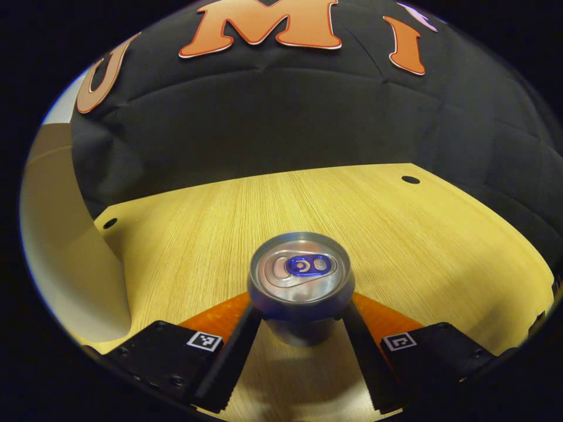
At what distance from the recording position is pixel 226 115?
0.380 metres

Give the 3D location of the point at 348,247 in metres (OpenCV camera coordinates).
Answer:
(0.096, 0.060, 0.257)

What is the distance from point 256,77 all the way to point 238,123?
0.140 m

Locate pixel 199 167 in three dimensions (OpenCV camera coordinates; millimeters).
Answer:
(-227, -134, 472)

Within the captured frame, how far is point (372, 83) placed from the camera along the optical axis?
1.088 feet

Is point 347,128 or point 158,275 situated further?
point 347,128

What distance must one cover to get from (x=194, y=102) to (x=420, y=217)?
1.850 feet

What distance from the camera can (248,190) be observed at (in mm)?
451

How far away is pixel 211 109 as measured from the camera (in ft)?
1.184

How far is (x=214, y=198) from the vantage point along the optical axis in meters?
0.434

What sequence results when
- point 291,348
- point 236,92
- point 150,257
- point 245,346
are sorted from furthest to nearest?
point 236,92 → point 150,257 → point 291,348 → point 245,346

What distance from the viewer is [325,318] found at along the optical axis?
91 millimetres

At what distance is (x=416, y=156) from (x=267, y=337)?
2.407ft

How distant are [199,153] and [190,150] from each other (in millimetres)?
26

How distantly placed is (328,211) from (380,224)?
10.1 cm

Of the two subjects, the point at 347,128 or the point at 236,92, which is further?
the point at 347,128

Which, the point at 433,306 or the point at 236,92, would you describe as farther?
the point at 236,92

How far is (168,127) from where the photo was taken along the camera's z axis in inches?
14.28

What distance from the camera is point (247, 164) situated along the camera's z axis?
0.495 metres

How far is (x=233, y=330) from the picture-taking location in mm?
85

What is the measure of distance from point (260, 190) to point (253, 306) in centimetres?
36.1

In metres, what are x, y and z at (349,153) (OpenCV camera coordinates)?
(0.197, -0.195, 0.508)

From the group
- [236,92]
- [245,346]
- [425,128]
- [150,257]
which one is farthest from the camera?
[425,128]
